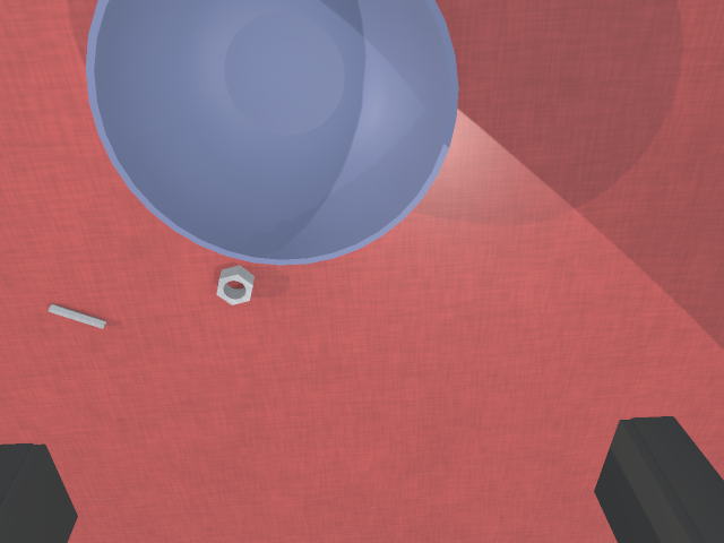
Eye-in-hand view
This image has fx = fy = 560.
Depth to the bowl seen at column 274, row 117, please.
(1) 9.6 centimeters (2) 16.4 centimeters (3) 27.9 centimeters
(3) 27.9 centimeters
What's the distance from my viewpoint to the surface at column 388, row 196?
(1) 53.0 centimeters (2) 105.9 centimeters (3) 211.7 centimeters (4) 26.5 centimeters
(4) 26.5 centimeters
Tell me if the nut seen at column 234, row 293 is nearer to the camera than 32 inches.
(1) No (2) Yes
(2) Yes
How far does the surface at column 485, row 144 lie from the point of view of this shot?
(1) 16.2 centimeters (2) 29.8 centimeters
(2) 29.8 centimeters
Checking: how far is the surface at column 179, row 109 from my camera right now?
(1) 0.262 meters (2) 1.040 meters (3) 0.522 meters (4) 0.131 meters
(1) 0.262 meters
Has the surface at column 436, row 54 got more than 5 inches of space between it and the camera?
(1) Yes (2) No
(1) Yes
